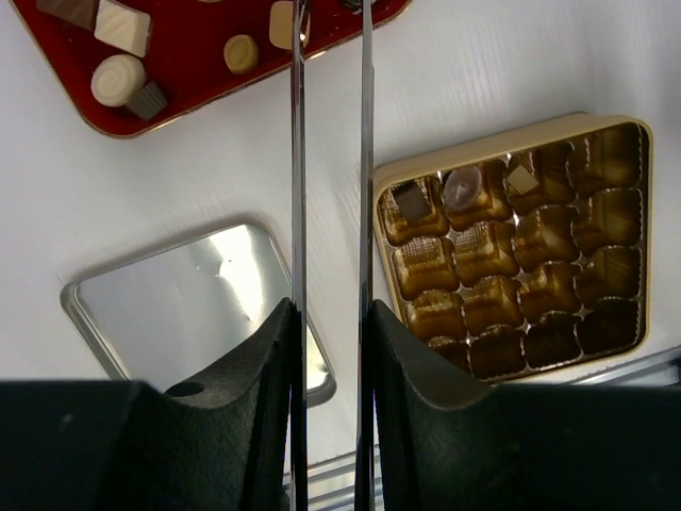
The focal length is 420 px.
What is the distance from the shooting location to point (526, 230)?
12.48 inches

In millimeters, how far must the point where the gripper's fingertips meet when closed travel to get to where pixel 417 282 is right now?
170

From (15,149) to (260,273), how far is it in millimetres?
198

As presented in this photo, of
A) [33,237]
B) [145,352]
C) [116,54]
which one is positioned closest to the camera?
[116,54]

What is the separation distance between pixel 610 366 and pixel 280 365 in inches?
16.18

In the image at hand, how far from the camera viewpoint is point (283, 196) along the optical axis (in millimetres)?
320

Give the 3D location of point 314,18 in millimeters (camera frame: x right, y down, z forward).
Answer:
(-18, -157, 272)

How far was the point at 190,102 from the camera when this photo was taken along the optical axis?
0.918 ft

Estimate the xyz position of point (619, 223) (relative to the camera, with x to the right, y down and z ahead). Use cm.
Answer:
(19.9, -2.5, 29.6)

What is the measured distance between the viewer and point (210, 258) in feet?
1.106

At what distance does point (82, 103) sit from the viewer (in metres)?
0.274

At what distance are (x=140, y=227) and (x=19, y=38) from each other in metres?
0.143

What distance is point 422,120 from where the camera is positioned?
302 millimetres

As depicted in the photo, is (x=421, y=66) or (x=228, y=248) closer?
(x=421, y=66)

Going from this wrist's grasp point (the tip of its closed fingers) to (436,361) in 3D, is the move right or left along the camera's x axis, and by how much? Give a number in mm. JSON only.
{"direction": "right", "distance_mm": 24}

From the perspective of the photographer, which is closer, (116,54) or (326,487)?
(116,54)

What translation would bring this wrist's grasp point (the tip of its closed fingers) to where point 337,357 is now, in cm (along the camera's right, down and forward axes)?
(0.0, 7.2, 22.9)

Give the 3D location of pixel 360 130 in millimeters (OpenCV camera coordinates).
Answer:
(14, -92, 302)

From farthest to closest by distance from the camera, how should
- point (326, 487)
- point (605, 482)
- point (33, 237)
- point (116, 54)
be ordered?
point (326, 487) > point (33, 237) > point (116, 54) > point (605, 482)

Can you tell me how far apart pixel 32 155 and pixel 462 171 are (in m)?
0.311

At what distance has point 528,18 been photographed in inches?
10.96

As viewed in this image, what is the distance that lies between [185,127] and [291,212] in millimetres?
97

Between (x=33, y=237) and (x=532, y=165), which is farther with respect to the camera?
(x=33, y=237)

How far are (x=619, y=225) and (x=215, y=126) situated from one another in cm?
29.9

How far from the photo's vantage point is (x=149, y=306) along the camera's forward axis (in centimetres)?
35.2

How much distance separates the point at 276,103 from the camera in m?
0.294

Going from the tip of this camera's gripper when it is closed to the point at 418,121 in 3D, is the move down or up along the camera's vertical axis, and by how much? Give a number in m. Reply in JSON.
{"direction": "up", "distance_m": 0.117}
